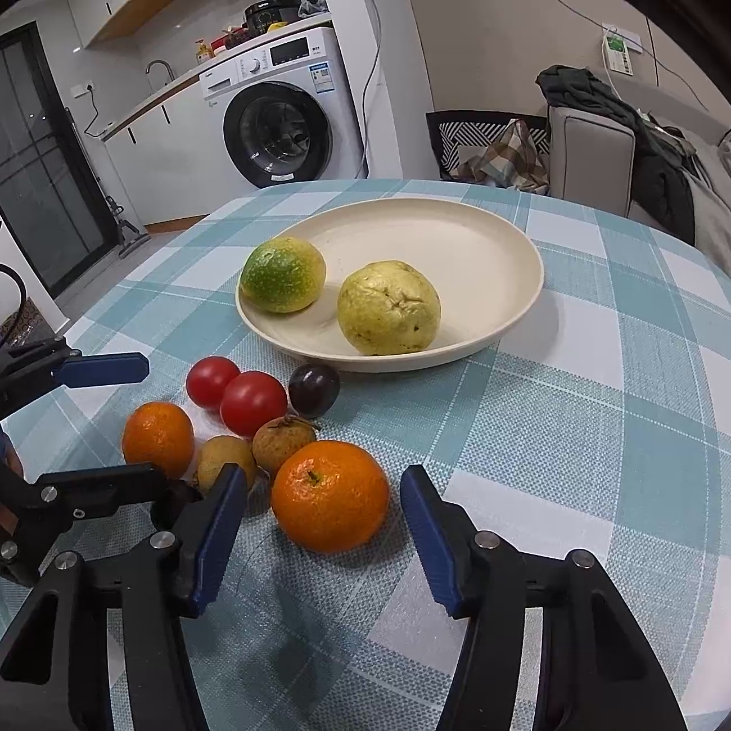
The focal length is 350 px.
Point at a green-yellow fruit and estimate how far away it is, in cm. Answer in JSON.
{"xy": [388, 308], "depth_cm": 14.0}
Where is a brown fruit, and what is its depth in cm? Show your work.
Pixel: (282, 437)
Endpoints: (255, 461), (304, 420)
Apparent size = √((304 − 255)² + (461 − 420)²) = 64 px
Physical size ≈ 2.6 cm
Depth = focal length × physical size ÷ apparent size = 350 × 2.6 ÷ 64 = 14.2 cm
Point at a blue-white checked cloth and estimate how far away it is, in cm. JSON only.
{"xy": [604, 430], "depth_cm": 11.9}
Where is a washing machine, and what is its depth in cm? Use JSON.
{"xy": [279, 100], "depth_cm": 87.1}
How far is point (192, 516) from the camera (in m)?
0.085
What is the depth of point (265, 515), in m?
0.138
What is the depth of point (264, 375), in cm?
15.7
